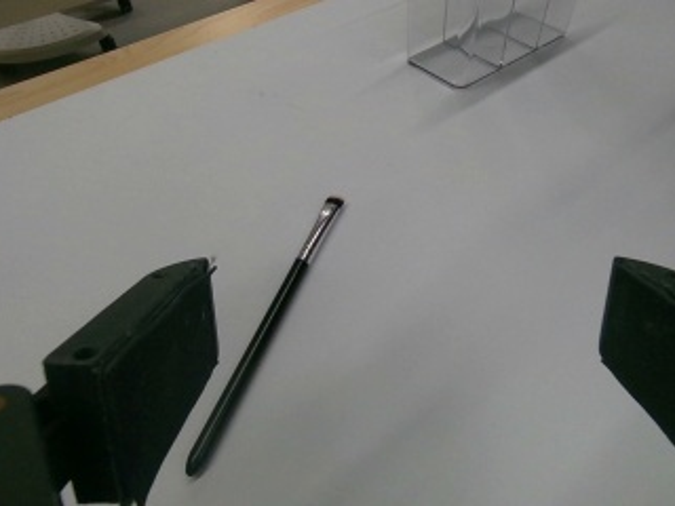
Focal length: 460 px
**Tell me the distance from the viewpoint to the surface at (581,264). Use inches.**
Around 8.5in.

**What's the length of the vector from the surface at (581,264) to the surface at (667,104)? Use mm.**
Around 164mm.

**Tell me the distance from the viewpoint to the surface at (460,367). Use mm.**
Around 190mm.

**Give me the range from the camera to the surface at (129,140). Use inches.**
Around 12.2in.

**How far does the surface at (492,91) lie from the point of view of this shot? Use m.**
Around 0.315m.

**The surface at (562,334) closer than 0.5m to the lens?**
Yes.

